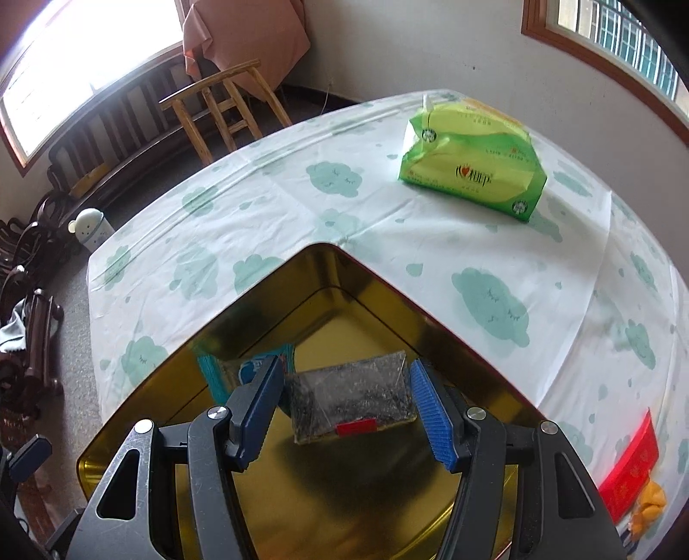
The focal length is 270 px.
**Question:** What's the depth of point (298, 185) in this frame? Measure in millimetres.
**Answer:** around 245 millimeters

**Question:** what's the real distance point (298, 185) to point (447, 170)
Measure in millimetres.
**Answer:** around 142 millimeters

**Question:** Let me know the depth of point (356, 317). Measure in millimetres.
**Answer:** around 169 millimeters

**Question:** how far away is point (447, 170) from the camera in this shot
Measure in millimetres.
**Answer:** around 200 millimeters

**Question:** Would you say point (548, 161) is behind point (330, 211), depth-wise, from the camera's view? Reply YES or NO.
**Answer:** YES

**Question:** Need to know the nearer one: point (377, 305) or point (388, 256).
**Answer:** point (377, 305)

